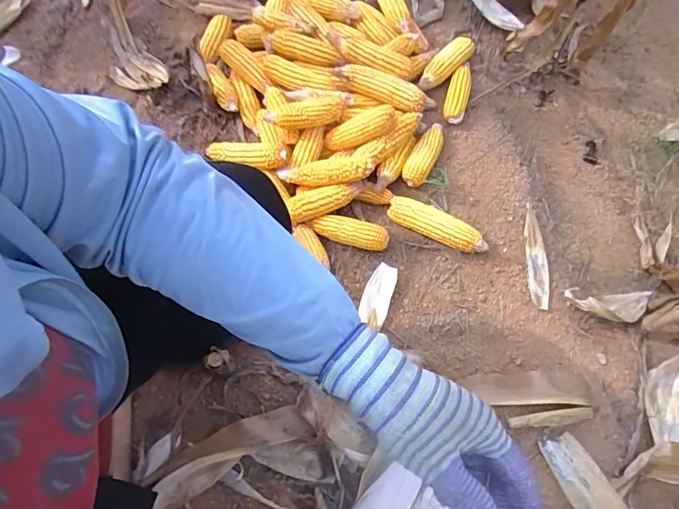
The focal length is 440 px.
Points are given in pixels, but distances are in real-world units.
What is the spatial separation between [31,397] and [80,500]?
0.08m

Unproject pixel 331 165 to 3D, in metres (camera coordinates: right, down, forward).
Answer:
(-0.014, -0.163, 0.812)

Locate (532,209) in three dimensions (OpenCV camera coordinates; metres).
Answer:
(0.381, -0.089, 0.879)

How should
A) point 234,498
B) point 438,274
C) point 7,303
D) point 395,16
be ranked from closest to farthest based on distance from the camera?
point 7,303
point 234,498
point 438,274
point 395,16

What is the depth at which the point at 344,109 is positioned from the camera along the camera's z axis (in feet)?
2.85

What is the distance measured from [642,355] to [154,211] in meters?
0.87

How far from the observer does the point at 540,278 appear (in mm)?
822

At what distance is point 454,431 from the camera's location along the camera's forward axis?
277 mm

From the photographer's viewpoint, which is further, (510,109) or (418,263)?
(510,109)

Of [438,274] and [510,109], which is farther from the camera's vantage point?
[510,109]

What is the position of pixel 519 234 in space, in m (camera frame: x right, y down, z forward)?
(0.353, -0.040, 0.869)

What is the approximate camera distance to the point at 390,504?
693mm

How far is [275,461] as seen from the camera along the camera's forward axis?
696mm

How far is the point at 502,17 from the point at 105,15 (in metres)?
0.84

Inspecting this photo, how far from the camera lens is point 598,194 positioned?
947mm

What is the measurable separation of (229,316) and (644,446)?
0.75 m

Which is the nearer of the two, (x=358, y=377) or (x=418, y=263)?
(x=358, y=377)

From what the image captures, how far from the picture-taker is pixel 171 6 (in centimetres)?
97.3

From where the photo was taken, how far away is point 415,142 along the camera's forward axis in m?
0.89

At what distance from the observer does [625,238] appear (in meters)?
0.92

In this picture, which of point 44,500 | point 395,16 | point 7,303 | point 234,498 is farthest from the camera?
point 395,16

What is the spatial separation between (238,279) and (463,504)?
0.20m

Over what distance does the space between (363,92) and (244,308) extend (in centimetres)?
69.4
